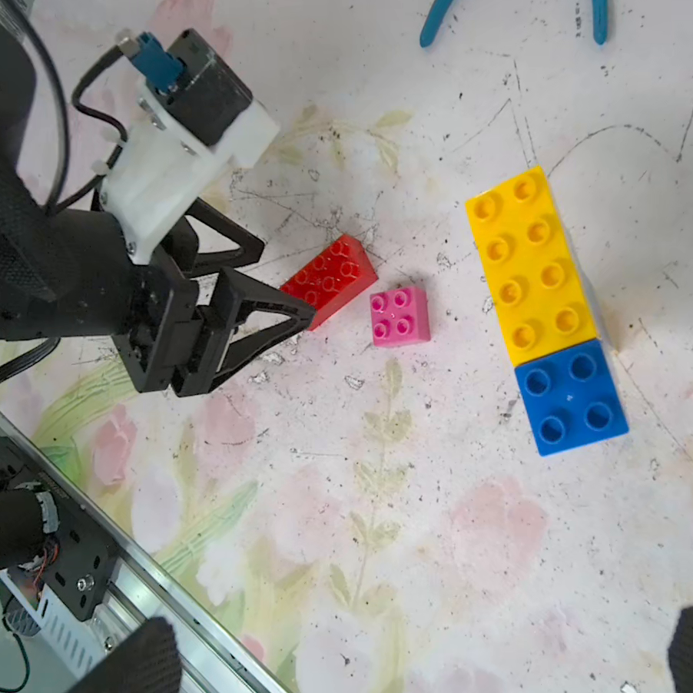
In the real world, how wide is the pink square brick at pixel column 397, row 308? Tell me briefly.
About 1.4 in, judging by the image.
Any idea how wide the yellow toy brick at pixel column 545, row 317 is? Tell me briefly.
About 1.2 in.
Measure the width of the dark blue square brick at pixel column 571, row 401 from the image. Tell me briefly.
1.2 in or so.
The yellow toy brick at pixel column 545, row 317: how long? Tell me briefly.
2.5 in or so.
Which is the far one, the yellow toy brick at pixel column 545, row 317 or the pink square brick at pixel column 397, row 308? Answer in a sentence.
It's the pink square brick.
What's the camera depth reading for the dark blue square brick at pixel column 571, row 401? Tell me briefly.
Looks like 7.1 in.
